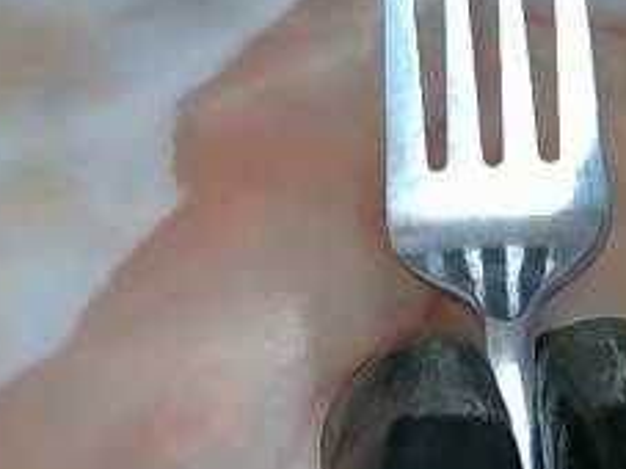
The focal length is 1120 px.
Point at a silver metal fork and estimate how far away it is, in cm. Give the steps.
Location: (497, 235)
Edges: (386, 210), (608, 185)
Apparent size = √((608 - 386)² + (210 - 185)²) = 223 px
True size ≈ 2.6 cm
Distance = focal length × true size / apparent size = 1120 × 2.6 / 223 = 13.1 cm
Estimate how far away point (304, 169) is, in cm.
16.0
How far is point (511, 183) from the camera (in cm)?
12.8
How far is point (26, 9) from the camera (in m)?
0.18
